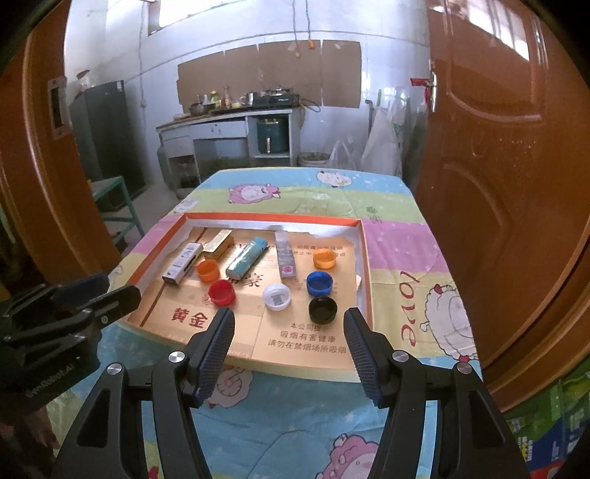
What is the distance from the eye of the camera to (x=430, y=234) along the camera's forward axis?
1.164 feet

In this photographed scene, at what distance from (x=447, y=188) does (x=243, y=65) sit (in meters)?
2.00

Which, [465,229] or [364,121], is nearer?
[465,229]

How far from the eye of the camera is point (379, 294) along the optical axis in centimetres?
26.1

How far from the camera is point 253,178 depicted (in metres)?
0.56

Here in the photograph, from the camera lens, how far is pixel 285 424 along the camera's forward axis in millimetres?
153

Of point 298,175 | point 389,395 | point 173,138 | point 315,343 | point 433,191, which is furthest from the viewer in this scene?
point 173,138

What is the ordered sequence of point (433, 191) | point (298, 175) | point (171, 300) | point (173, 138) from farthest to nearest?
point (173, 138)
point (433, 191)
point (298, 175)
point (171, 300)

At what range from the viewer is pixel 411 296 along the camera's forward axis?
0.836ft

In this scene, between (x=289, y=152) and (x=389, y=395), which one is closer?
(x=389, y=395)

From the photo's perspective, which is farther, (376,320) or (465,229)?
(465,229)

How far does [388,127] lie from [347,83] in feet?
2.69

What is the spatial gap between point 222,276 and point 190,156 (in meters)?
1.91

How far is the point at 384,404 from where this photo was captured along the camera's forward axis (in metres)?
0.06

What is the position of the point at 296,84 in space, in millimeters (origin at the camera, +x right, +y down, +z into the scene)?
(43, -1477, 1609)

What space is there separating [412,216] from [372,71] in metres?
1.86

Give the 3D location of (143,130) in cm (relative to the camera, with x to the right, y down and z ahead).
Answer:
(-178.7, -147.2, 204.3)

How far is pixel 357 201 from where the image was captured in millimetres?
448

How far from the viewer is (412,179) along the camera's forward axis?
1.36 m

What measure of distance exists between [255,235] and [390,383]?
31.5cm

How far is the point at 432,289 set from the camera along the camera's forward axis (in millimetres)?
260

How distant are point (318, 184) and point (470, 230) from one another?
1.584 ft

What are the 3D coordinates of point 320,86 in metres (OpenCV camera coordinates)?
(0.251, -1.447, 1.585)
